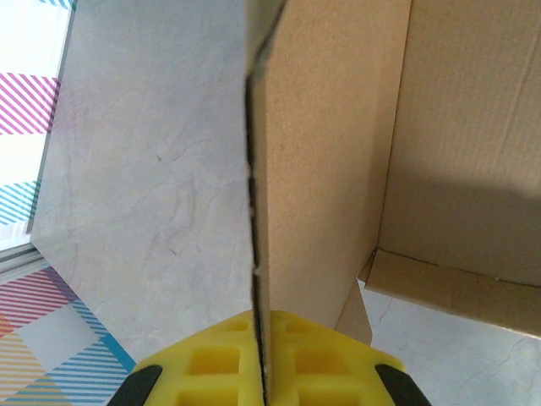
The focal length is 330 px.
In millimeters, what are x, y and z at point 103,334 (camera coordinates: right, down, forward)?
(-280, 225, 567)

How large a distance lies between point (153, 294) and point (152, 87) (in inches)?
10.35

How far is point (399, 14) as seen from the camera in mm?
187

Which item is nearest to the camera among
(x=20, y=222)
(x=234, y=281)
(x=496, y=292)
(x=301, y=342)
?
(x=301, y=342)

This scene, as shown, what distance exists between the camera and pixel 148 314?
45.7 centimetres

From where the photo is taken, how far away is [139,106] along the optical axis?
37.5 cm

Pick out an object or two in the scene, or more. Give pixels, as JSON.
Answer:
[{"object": "upright cardboard wall", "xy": [325, 169]}]

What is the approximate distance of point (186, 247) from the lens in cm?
39.1

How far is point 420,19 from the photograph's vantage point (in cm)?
20.0

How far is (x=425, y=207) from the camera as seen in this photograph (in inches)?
9.50

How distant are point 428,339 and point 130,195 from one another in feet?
1.183

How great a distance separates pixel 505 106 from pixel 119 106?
0.376 m

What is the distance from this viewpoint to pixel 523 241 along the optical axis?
218 mm

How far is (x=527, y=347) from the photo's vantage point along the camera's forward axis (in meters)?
0.246

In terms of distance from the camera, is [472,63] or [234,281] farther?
[234,281]

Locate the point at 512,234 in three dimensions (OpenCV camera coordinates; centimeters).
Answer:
(16.5, 2.0, 22.0)

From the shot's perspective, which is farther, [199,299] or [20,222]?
[20,222]

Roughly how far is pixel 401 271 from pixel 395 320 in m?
0.064
